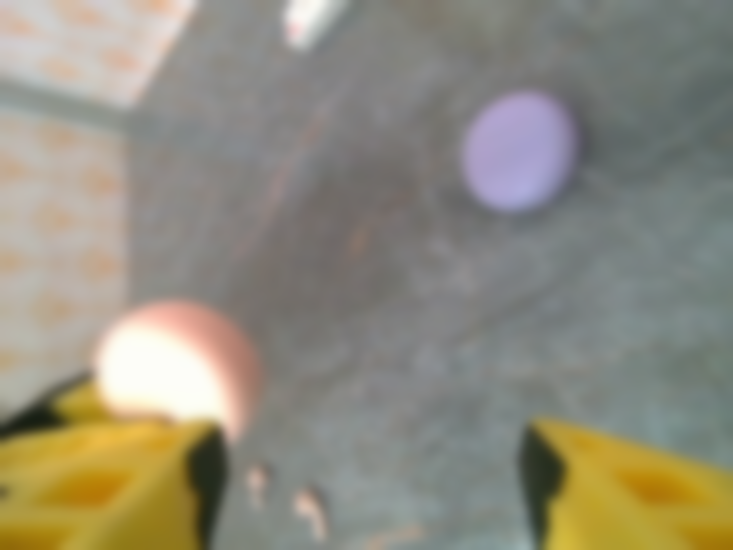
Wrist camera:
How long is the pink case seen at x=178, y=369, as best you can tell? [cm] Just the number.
4.9
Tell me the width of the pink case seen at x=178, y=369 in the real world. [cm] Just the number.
3.3
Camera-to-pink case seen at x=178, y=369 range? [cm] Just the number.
12.3
